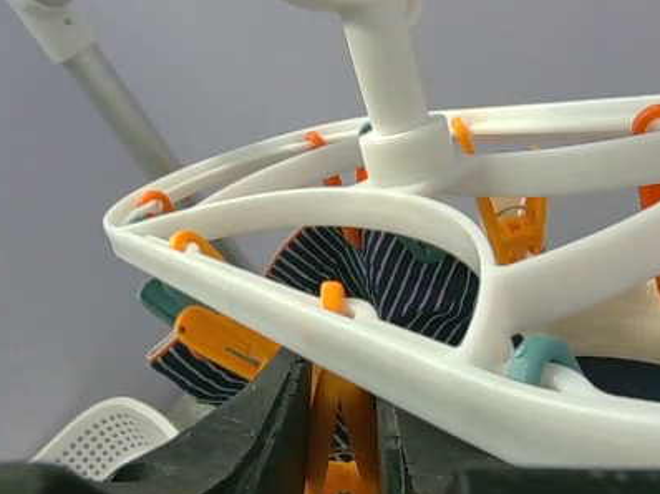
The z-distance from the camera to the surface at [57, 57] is 22.7 centimeters.
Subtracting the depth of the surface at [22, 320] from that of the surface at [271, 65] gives -18.8 centimeters.
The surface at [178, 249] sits 18.4 centimeters from the camera.
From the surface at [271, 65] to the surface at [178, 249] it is 45.4 centimeters.
